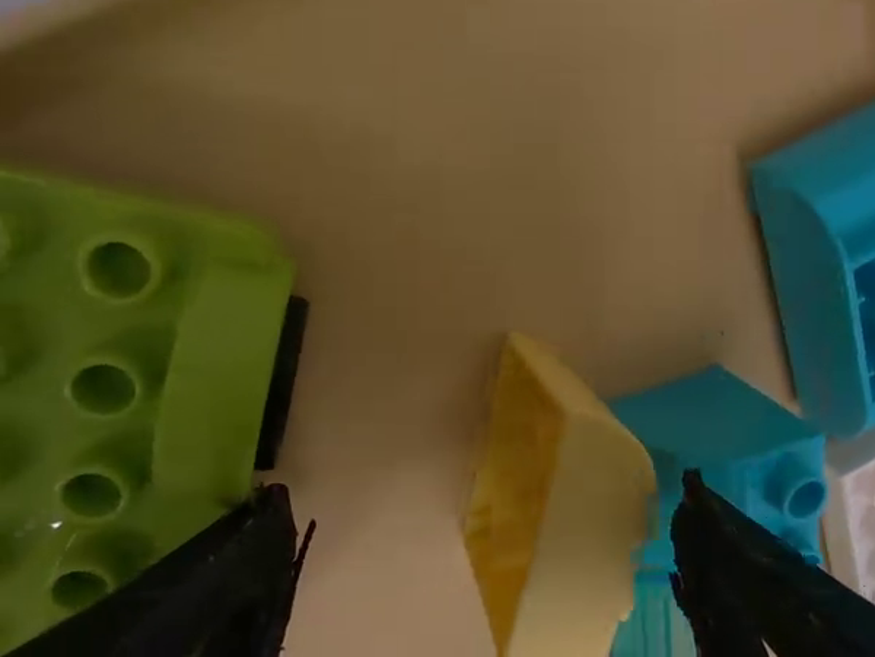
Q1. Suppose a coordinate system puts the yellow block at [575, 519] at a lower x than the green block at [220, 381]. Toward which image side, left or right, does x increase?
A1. left

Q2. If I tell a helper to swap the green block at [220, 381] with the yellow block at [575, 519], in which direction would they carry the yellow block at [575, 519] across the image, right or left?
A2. left

